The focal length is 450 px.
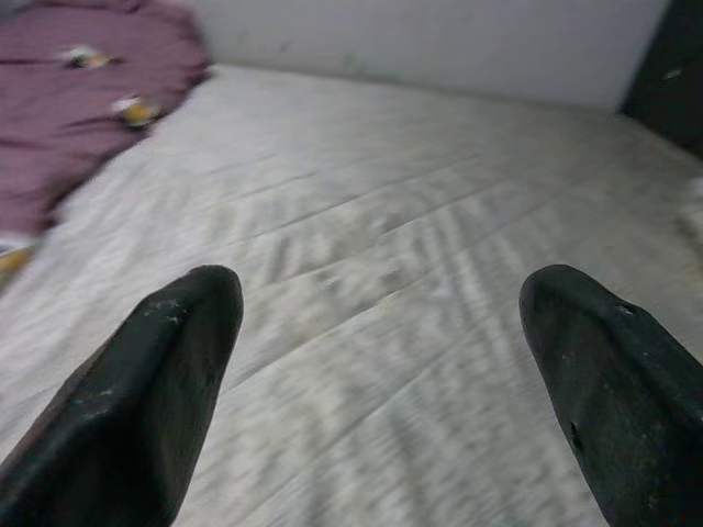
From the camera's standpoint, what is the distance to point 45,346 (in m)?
0.39

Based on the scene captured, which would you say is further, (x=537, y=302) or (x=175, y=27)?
(x=175, y=27)

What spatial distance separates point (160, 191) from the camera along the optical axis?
625mm

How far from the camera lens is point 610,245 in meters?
0.68

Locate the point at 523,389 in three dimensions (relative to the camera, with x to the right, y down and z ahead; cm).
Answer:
(15.7, 11.7, 41.8)

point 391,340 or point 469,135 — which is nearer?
point 391,340

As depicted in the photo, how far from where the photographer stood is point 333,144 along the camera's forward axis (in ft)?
2.79

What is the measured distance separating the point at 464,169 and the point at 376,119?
0.27 m

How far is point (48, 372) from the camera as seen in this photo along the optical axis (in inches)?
14.66

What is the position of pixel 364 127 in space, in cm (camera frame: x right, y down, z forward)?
(1.8, -28.7, 94.3)

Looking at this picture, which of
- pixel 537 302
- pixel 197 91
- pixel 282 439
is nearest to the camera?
pixel 537 302

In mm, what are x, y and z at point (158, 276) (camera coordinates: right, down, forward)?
(-213, 13, 483)

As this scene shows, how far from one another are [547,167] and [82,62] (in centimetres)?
98.5

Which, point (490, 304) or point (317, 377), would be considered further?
point (490, 304)

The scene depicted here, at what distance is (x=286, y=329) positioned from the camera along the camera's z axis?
0.44 m

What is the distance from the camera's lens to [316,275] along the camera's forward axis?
20.46 inches

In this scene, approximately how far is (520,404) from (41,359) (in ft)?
1.38

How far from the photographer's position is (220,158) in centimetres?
73.5

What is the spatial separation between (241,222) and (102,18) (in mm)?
811

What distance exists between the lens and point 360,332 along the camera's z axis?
45.3cm

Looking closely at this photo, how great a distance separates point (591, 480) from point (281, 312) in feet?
1.33

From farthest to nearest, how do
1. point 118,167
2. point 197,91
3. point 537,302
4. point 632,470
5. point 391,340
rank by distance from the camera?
point 197,91, point 118,167, point 391,340, point 537,302, point 632,470
